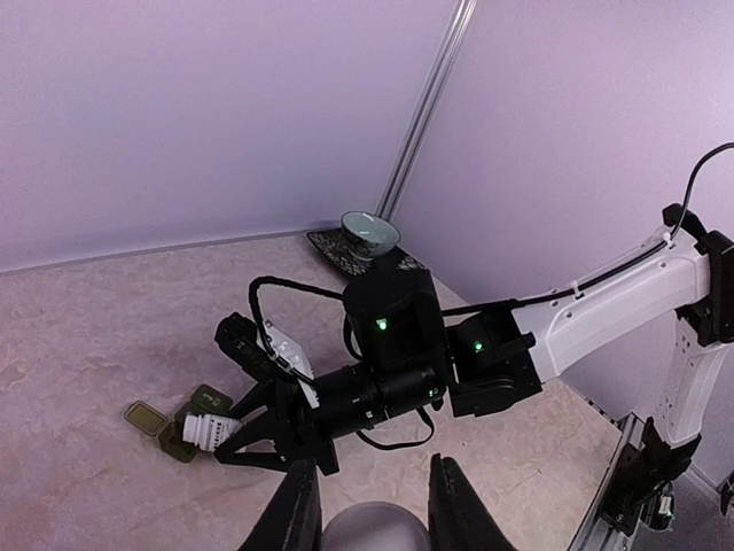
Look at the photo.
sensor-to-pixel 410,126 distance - 90 cm.
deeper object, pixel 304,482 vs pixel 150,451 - Pixel 150,451.
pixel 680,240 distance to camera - 28 cm.
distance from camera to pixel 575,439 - 55 cm.
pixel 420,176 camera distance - 94 cm.
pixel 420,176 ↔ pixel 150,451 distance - 80 cm.
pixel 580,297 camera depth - 30 cm.
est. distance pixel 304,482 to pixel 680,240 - 36 cm.
